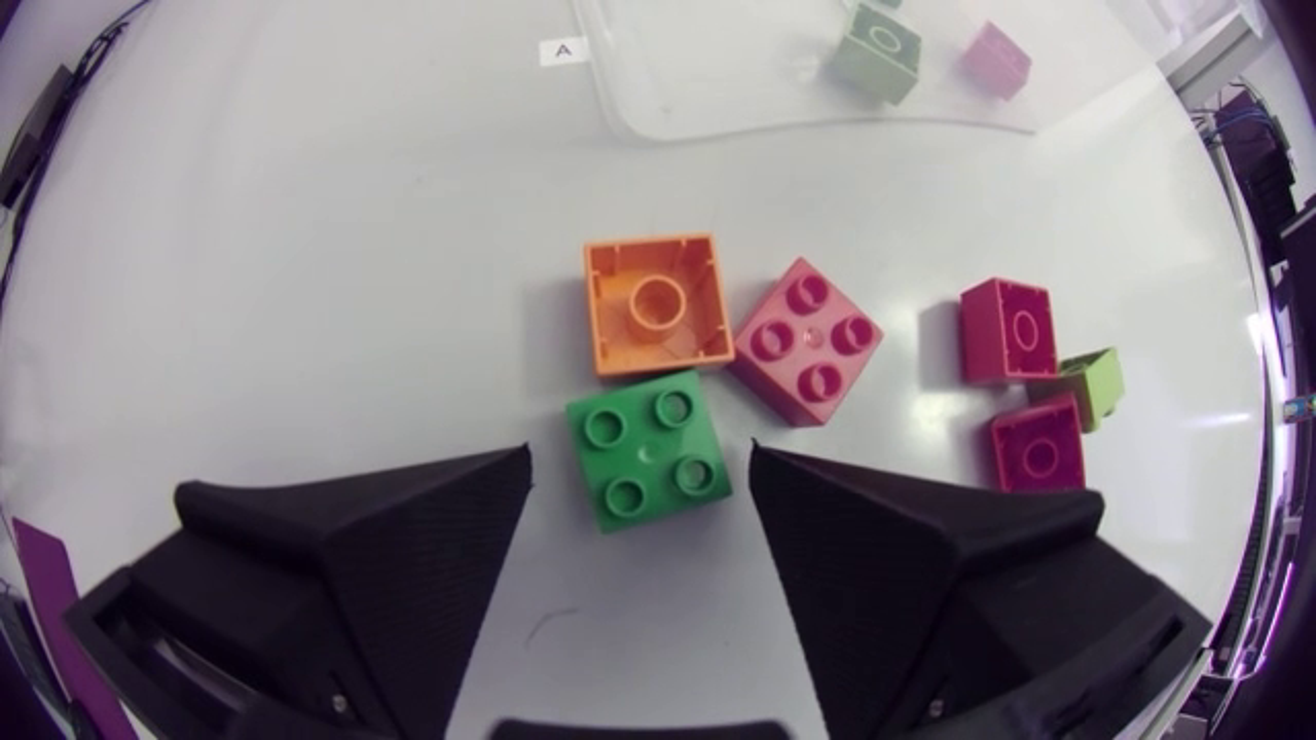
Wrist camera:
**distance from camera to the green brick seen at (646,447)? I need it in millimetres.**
Somewhere near 102 millimetres.

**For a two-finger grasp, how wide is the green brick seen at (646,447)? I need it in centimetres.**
Best guess: 3.2 centimetres.

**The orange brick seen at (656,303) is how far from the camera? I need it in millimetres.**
About 112 millimetres.

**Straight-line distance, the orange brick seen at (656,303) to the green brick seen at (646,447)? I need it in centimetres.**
I'd say 3.4 centimetres.

